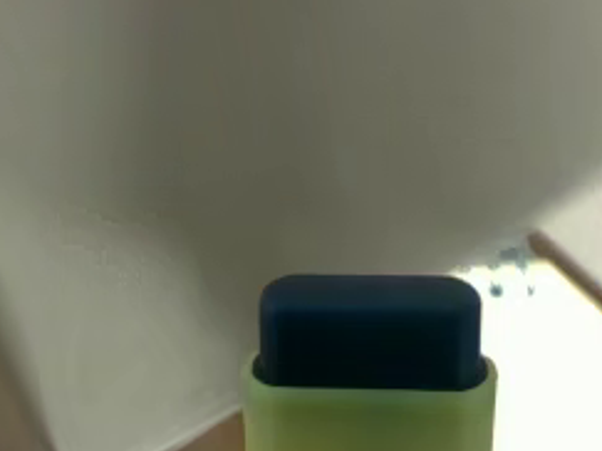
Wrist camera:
Seen from the camera, pixel (154, 310) lies at a depth of 25 cm.
Measured point to point, pixel (268, 85) and pixel (154, 310) are 8 cm apart.
Pixel (464, 353) and pixel (268, 85) differ in depth, and the closer of them is pixel (464, 353).
The camera depth at pixel (256, 221) is 24 cm.
The picture puts pixel (107, 382) at a depth of 26 cm.
Looking through the camera, pixel (595, 407) is about 22 cm away.
Going straight from pixel (427, 444) to pixel (464, 353) covers 1 cm.
Pixel (595, 407) lies at a distance from pixel (107, 382) of about 15 cm.
